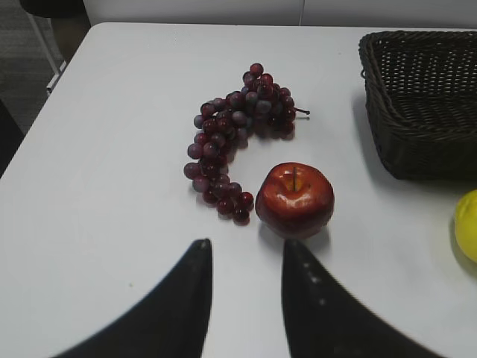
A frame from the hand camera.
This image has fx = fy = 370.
the dark red apple est. width: 0.068 m
the grape compared to the dark red apple, nearer: the dark red apple
real distance the grape at x=235, y=137 to the dark red apple at x=296, y=198: 0.164 m
